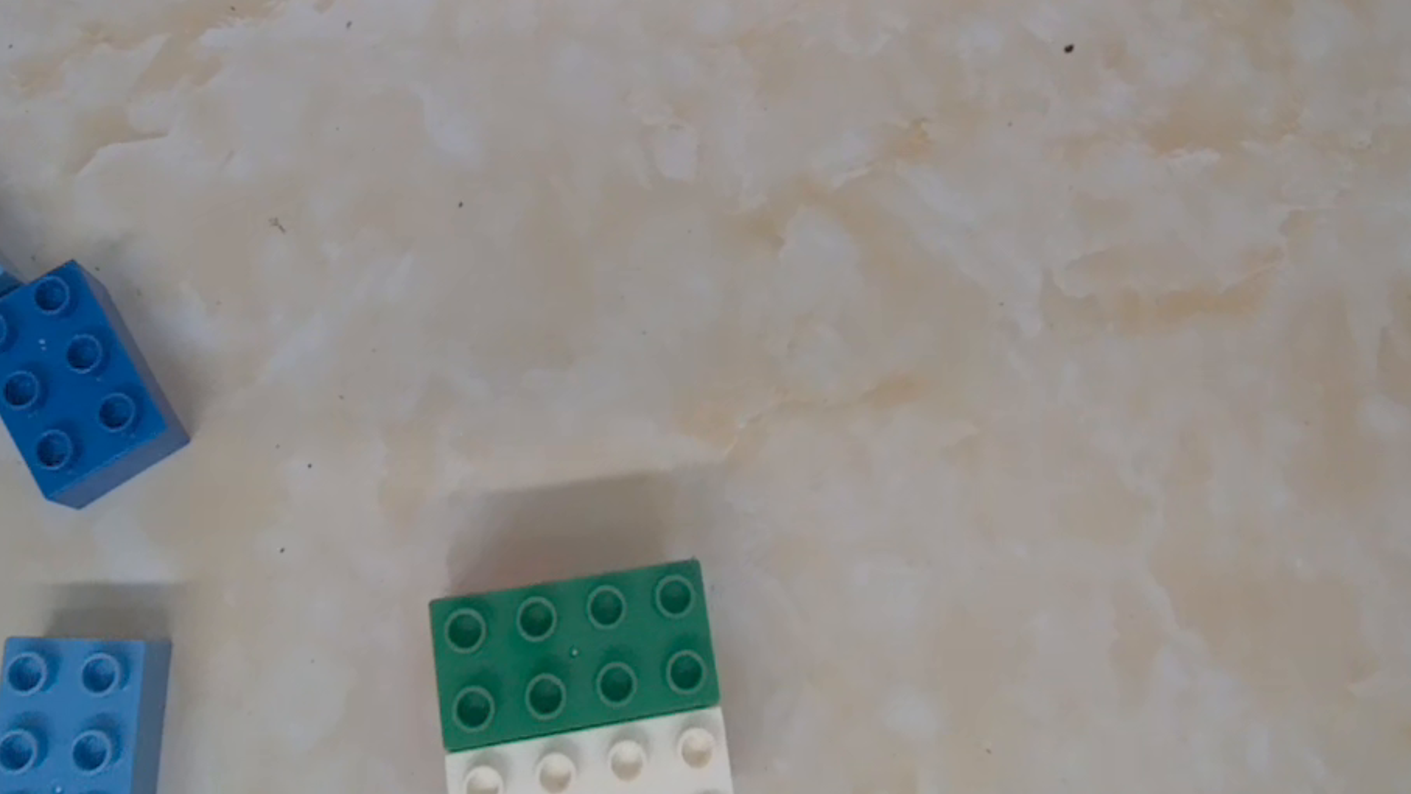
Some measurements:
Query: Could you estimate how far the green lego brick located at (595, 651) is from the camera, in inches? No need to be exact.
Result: 10 inches
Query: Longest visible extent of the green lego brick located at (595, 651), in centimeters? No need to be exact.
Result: 6 centimeters
